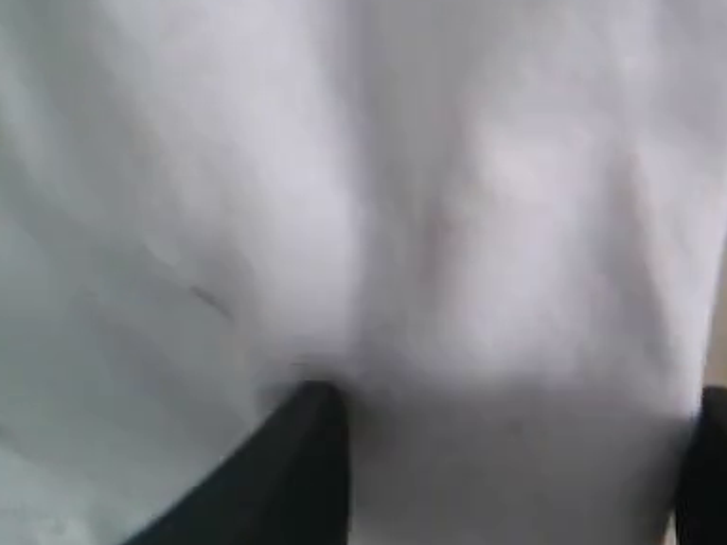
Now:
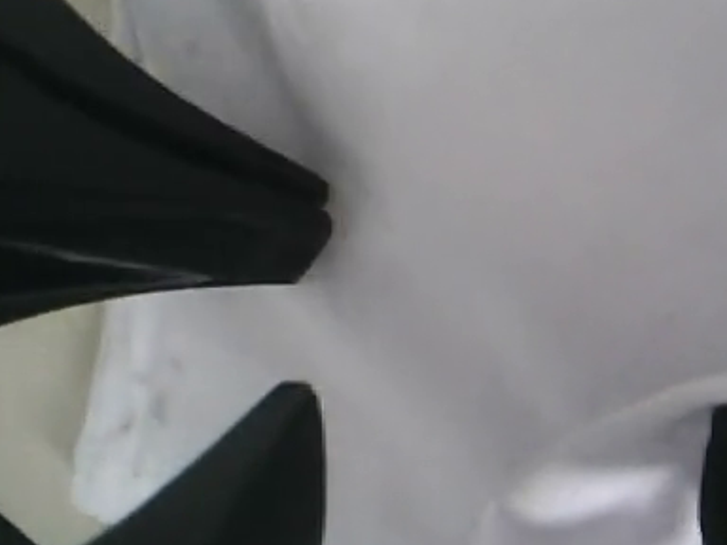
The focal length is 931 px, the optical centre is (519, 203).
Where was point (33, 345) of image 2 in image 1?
out of view
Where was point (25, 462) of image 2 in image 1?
out of view
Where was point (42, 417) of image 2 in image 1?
out of view
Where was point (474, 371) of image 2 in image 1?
out of view
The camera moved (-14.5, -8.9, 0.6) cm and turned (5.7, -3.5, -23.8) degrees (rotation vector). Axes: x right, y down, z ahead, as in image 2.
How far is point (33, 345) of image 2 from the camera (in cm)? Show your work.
In image 1: out of view, so can't triangulate
Estimated depth: about 29.9 cm
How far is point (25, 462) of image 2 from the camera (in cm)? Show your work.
In image 1: out of view, so can't triangulate
Estimated depth: about 31.7 cm
